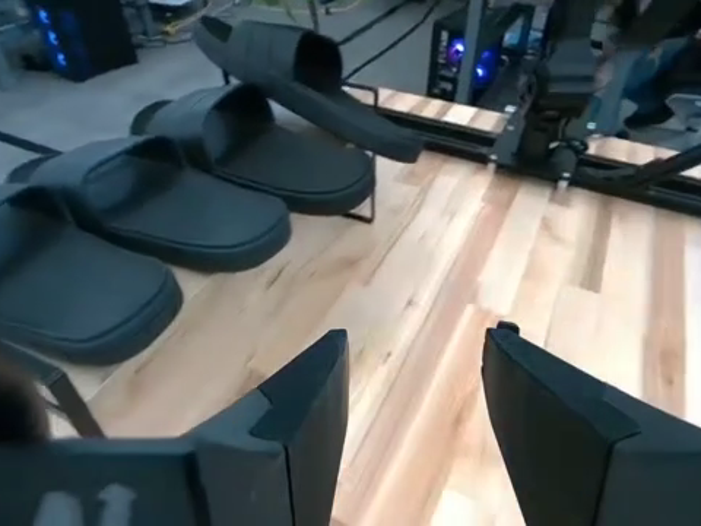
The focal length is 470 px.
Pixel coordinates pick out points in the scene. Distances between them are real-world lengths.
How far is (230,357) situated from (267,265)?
13.6 centimetres

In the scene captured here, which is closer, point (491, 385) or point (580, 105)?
point (491, 385)

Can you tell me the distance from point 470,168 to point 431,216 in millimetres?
144

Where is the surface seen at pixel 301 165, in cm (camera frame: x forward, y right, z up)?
(40.7, -4.1, 8.3)

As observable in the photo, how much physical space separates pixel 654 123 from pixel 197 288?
2.493 meters

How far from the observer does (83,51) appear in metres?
2.995

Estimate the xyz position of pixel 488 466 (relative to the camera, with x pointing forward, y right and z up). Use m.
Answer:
(0.391, 0.117, -0.172)

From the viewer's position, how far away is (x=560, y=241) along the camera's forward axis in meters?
0.602

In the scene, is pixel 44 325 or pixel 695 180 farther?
pixel 695 180

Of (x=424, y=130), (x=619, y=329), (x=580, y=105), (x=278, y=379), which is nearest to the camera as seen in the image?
(x=278, y=379)

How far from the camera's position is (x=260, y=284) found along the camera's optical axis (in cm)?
55.7

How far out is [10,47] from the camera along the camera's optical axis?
116.85 inches

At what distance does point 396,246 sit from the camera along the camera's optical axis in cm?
60.0

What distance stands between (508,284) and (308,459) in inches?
20.39

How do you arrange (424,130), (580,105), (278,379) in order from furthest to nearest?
(424,130) → (580,105) → (278,379)

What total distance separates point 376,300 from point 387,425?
0.503 ft

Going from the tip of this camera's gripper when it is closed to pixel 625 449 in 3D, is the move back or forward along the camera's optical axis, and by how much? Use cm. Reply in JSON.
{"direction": "back", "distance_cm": 5.4}

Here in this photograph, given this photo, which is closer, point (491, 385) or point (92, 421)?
point (491, 385)

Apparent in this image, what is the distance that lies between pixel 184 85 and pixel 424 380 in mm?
3032

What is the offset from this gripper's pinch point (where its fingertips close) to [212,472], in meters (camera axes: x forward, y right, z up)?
(-0.071, -0.027, 0.004)

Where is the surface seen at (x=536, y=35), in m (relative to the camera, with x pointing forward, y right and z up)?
(2.733, 1.100, 1.340)

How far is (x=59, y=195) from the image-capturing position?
0.342 m

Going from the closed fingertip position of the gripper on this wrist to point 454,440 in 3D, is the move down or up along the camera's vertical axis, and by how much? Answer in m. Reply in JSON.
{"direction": "down", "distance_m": 0.136}

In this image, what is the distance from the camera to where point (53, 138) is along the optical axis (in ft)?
8.256

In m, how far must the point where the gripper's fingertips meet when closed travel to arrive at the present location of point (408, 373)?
0.367

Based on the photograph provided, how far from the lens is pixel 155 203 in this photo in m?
0.363

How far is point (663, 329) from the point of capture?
1.613ft
